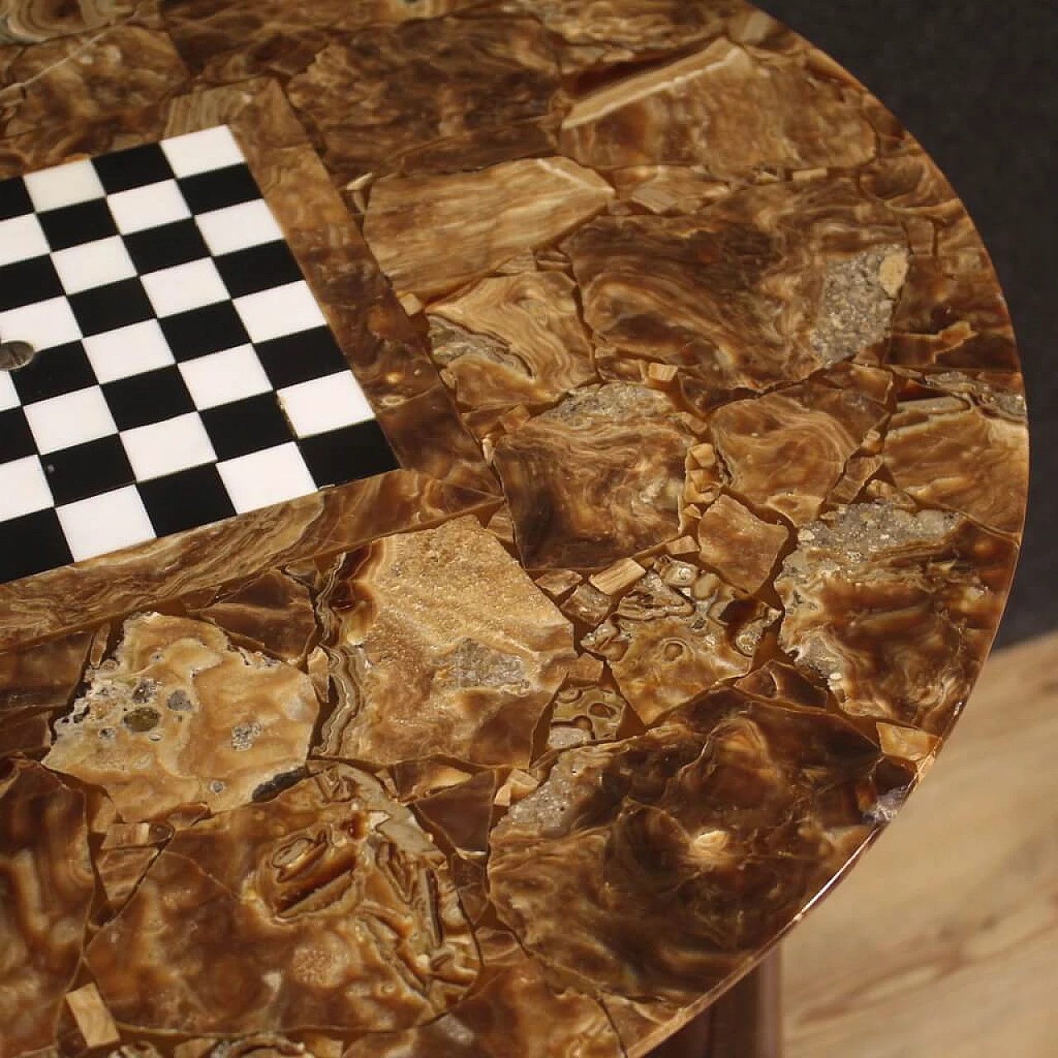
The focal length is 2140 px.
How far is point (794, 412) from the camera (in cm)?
92.0
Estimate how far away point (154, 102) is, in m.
1.07
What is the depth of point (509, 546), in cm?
87.6
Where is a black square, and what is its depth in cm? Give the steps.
Location: (186, 499)
Endpoints: (144, 506), (226, 493)
Size in pixels = √((226 − 144)² + (506 − 493)²) = 83 px
Physical size ≈ 3.5 cm
Distance from the camera = focal length × physical size ÷ size in pixels = 2140 × 3.5 ÷ 83 = 90.2 cm
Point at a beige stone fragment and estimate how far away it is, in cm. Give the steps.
Location: (291, 921)
Endpoints: (85, 959), (453, 892)
Size in pixels = √((453 − 85)² + (959 − 892)²) = 374 px
Physical size ≈ 13.5 cm
Distance from the camera = focal length × physical size ÷ size in pixels = 2140 × 13.5 ÷ 374 = 77.2 cm
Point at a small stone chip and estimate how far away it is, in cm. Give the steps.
Location: (92, 1017)
Endpoints: (78, 989), (107, 1043)
Size in pixels = √((107 − 78)² + (1043 − 989)²) = 61 px
Physical size ≈ 2.2 cm
Distance from the camera = focal length × physical size ÷ size in pixels = 2140 × 2.2 ÷ 61 = 77.2 cm
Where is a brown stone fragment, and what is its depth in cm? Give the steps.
Location: (686, 845)
Endpoints: (508, 925), (879, 754)
Size in pixels = √((879 − 508)² + (925 − 754)²) = 409 px
Physical size ≈ 15.1 cm
Distance from the camera = focal length × physical size ÷ size in pixels = 2140 × 15.1 ÷ 409 = 79.0 cm
